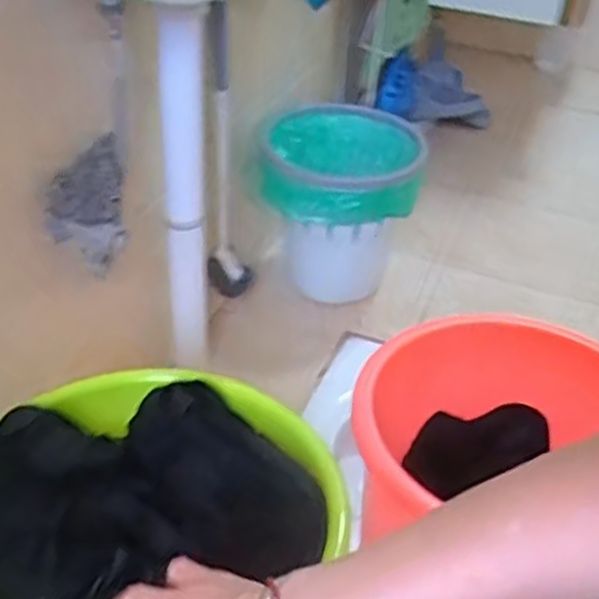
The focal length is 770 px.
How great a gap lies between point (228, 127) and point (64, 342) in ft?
1.276

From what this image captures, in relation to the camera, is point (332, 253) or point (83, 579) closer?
point (83, 579)

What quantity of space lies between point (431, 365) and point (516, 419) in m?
0.116

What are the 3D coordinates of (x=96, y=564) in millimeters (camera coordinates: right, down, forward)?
(-142, 185, 544)

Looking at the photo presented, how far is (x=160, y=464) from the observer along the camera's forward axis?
62.5 centimetres

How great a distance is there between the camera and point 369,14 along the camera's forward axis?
140.8 centimetres

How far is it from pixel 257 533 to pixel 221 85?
2.053 ft

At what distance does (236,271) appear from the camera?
1.225 metres

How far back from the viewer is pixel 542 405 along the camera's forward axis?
87.0 cm

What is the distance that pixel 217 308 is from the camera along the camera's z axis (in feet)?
4.073

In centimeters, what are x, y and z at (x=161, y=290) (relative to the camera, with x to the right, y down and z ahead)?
(-18.0, -1.2, 101.9)

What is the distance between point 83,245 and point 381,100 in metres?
0.920

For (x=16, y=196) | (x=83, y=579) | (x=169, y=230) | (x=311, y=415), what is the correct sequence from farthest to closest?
(x=311, y=415)
(x=169, y=230)
(x=16, y=196)
(x=83, y=579)

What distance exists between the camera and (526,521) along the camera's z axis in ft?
1.116

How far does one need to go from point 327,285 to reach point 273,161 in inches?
9.04

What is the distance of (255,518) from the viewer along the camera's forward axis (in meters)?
0.577

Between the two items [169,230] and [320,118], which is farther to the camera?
[320,118]

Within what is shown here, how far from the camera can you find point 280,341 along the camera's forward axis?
124.8cm

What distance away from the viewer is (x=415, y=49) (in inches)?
63.78

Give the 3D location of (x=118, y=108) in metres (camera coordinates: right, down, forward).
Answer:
(-0.188, -0.200, 0.814)

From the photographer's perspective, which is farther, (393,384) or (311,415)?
(311,415)

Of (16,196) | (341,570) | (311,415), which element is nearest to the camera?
(341,570)

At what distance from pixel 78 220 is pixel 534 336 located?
493mm
